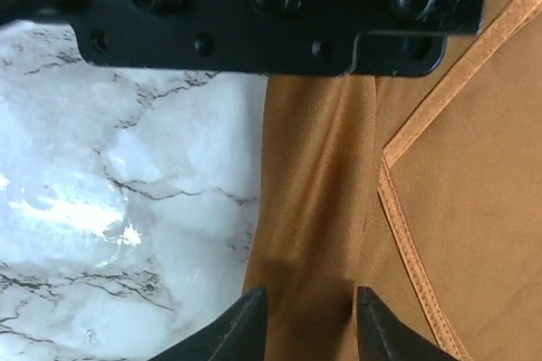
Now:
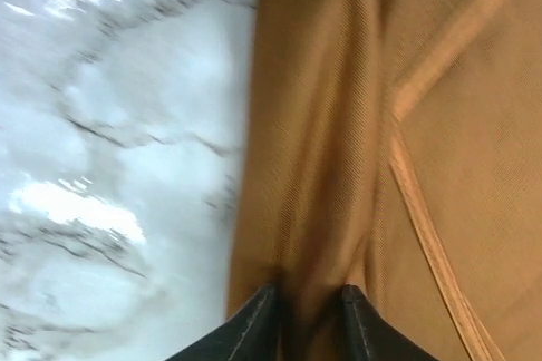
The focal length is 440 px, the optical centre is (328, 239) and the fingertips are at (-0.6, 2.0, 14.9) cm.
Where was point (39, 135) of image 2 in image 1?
[82, 192]
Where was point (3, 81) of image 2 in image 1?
[52, 147]
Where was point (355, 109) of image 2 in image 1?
[351, 159]
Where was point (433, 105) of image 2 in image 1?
[419, 151]
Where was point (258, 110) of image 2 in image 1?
[269, 164]
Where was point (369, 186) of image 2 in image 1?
[363, 223]
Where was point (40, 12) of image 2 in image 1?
[84, 86]
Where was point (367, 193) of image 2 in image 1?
[361, 229]
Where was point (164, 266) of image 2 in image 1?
[190, 301]
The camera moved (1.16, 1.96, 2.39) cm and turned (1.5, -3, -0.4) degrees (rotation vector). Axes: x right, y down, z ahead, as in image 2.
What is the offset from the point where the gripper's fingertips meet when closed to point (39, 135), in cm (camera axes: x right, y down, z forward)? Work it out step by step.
Match in image 1: (82, 192)
Lens distortion: small
Without the rotation = (82, 192) rotated by (-1.5, 3, 0.4) degrees = (112, 203)
Parallax in x = 112 − 39 = 73 px
Pixels from centre = 112 − 328 = -216 px
Depth = (focal length × move right − pixels from centre × move ahead) ÷ parallax = (440 × 1.16 − (-216) × 2.39) ÷ 73 = (510.4 − (-516.24)) ÷ 73 = 1026.64 ÷ 73 = 14.1 cm
Right of the camera ≈ -9.4 cm
Down from the camera ≈ -3.4 cm
Offset = (right, down, depth) − fingertips = (-9.4, -3.4, 14.1) − (-0.6, 2.0, 14.9) = (-8.8, -5.4, -0.8) cm
Between the fingers? no
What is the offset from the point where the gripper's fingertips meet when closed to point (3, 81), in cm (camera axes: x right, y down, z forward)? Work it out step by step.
Match in image 1: (52, 147)
Lens distortion: small
Without the rotation = (52, 147) rotated by (-1.5, 3, 0.4) degrees = (85, 160)
Parallax in x = 85 − 3 = 82 px
Pixels from centre = 85 − 328 = -243 px
Depth = (focal length × move right − pixels from centre × move ahead) ÷ parallax = (440 × 1.16 − (-243) × 2.39) ÷ 82 = (510.4 − (-580.77)) ÷ 82 = 1091.17 ÷ 82 = 13.3 cm
Right of the camera ≈ -10.0 cm
Down from the camera ≈ -4.9 cm
Offset = (right, down, depth) − fingertips = (-10.0, -4.9, 13.3) − (-0.6, 2.0, 14.9) = (-9.4, -6.9, -1.6) cm
Between the fingers? no
